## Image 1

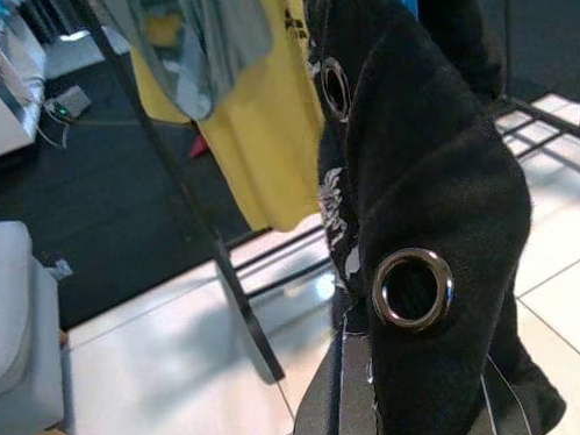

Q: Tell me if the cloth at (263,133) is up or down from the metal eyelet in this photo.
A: up
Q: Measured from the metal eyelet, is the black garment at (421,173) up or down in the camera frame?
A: up
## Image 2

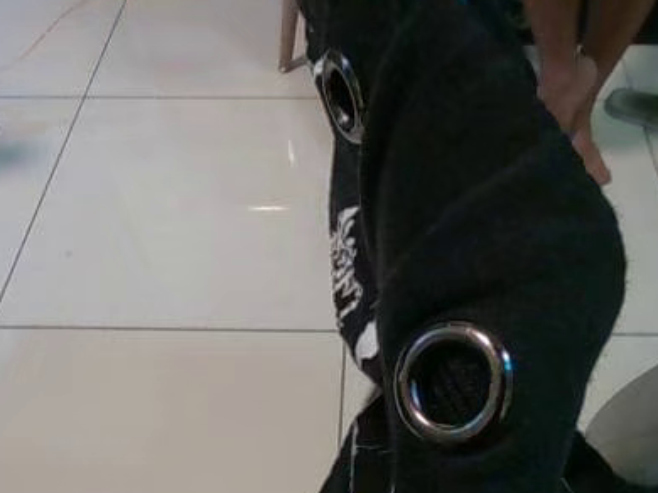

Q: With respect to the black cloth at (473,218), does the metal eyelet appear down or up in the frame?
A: down
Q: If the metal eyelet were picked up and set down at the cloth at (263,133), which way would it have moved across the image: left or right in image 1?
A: left
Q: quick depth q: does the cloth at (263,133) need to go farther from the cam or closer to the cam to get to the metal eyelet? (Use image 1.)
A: closer
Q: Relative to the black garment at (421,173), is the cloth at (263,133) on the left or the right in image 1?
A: left
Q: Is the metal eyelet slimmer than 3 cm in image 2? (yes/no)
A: Yes.
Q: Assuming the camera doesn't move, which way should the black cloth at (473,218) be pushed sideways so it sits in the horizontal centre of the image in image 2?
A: left
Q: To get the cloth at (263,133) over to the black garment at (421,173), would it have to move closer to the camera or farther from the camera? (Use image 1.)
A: closer
